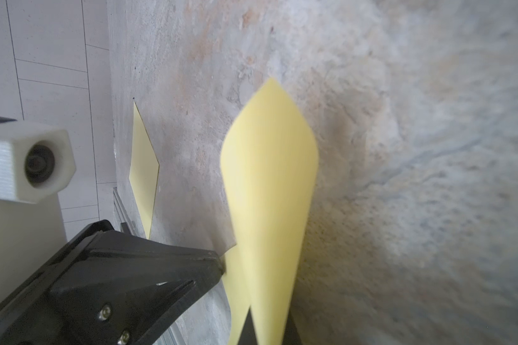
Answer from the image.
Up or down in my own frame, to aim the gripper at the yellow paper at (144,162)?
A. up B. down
B
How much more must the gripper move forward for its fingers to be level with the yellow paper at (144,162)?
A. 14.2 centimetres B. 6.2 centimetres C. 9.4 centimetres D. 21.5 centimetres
D
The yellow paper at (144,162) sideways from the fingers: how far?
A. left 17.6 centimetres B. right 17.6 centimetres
A
